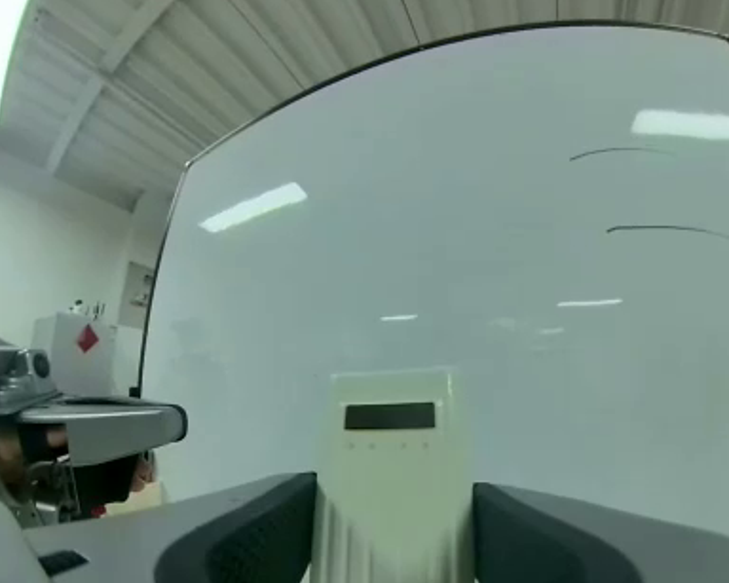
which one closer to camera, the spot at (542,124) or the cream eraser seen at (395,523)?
cream eraser seen at (395,523)
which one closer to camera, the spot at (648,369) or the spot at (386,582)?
spot at (386,582)
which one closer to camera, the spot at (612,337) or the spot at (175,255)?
spot at (612,337)
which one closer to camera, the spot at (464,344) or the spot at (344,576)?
spot at (344,576)
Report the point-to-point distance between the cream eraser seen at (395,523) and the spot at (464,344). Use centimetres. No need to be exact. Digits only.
20
